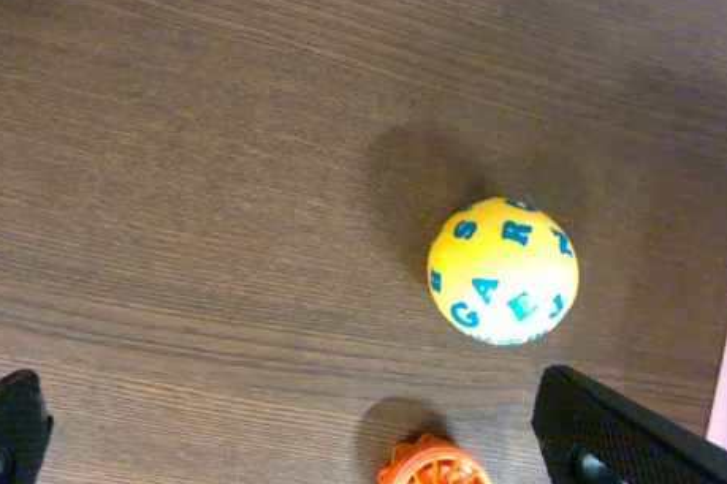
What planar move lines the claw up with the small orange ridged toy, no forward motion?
right by 0.065 m / down by 0.143 m
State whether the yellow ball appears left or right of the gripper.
right
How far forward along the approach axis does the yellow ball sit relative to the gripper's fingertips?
approx. 0.109 m
